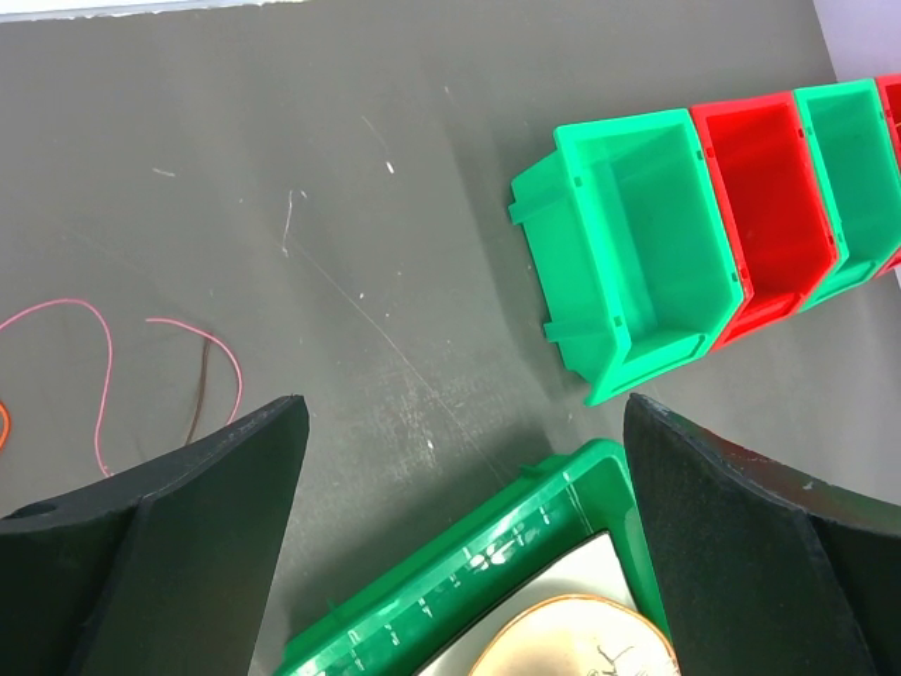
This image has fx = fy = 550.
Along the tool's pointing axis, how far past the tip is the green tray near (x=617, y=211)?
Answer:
Approx. 28.5 cm.
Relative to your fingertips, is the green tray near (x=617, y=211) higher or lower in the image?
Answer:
Higher.
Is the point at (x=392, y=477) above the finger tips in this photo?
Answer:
No.
